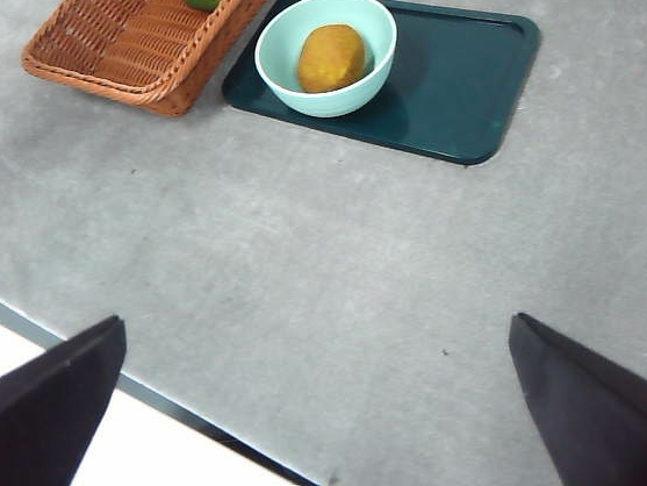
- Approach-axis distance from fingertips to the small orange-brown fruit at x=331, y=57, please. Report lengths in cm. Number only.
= 35.2
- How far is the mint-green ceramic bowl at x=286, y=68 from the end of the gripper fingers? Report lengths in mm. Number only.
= 388
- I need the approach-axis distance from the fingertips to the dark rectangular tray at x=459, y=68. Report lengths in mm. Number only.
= 373
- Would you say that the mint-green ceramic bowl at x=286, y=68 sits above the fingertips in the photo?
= yes
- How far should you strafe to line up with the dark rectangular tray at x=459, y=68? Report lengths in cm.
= right: 12.6
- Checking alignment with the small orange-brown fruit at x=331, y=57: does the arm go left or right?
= right
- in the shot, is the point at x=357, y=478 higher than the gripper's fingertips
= no
